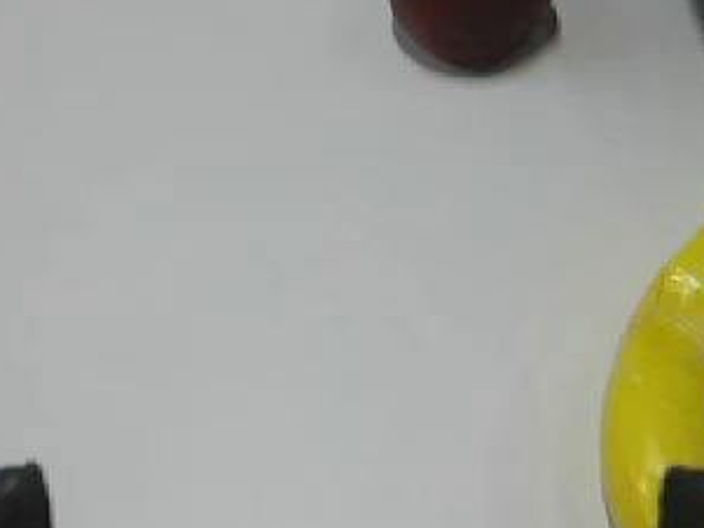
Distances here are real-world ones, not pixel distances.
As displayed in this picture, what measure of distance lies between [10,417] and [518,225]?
197 millimetres

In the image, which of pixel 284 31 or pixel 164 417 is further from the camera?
pixel 284 31

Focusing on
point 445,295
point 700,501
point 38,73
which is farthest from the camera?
point 38,73

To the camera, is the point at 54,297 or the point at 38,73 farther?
the point at 38,73

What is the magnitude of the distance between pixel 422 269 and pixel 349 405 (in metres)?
0.063

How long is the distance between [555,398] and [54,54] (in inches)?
10.70

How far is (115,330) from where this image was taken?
41.4 centimetres

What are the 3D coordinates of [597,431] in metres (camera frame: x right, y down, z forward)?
(0.081, 0.055, 0.380)

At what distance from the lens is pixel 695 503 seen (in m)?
0.109

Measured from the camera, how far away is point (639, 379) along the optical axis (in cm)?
35.4

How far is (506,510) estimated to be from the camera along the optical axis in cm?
36.5

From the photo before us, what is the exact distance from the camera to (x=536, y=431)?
1.252 feet

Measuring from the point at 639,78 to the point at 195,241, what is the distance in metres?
0.199

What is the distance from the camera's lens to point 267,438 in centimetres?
38.4

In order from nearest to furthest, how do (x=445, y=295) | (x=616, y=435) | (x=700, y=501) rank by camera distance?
(x=700, y=501) < (x=616, y=435) < (x=445, y=295)

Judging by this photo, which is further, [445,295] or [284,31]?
[284,31]

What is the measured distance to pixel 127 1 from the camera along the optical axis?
53.0 centimetres

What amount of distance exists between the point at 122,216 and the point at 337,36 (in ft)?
0.434

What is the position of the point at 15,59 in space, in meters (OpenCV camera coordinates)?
(-0.150, -0.091, 0.507)

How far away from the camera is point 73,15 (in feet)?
1.724

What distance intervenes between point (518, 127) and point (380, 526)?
184 millimetres

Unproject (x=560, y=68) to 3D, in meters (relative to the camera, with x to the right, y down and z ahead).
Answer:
(0.089, -0.083, 0.489)

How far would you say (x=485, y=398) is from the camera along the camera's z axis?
39.0 cm
